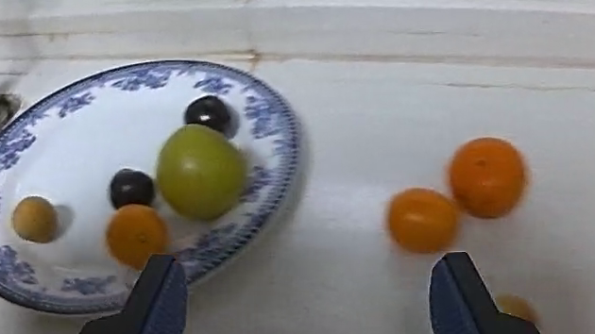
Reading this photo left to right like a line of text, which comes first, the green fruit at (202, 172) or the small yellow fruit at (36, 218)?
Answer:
the small yellow fruit
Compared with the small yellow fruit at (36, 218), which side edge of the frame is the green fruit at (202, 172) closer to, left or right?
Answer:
right
